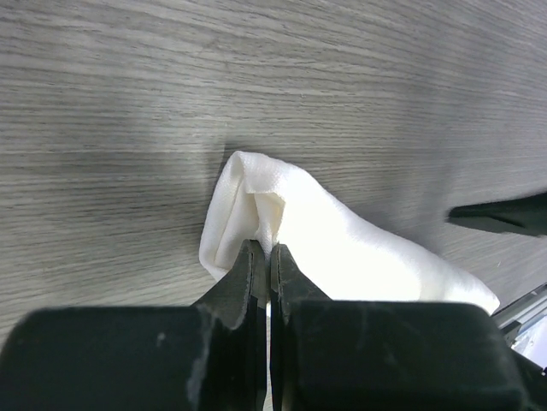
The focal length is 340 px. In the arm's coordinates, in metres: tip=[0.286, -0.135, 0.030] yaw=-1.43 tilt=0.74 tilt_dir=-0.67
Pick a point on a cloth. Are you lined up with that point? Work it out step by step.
Cloth: at (268, 201)
Going straight down, the gripper lands at: (245, 232)
Offset right in the picture ≈ 0.001 m
Offset up in the picture ≈ 0.022 m
Picture right, in the arm's axes = (cos(yaw), sin(yaw)) = (cos(-1.43), sin(-1.43)) = (0.140, -0.990)
Picture up, in the arm's axes = (-sin(yaw), cos(yaw)) = (0.990, 0.140)
Move = offset right * picture right + offset up * picture up = 0.001 * (0.140, -0.990) + 0.022 * (0.990, 0.140) = (0.022, 0.002) m
Goal = tip + move = (0.286, -0.135) + (0.022, 0.002) = (0.308, -0.133) m
Length of the move = sqrt(0.022^2 + 0.002^2) = 0.022 m
Lined up (within 0.02 m)? 0.022 >= 0.02, so no
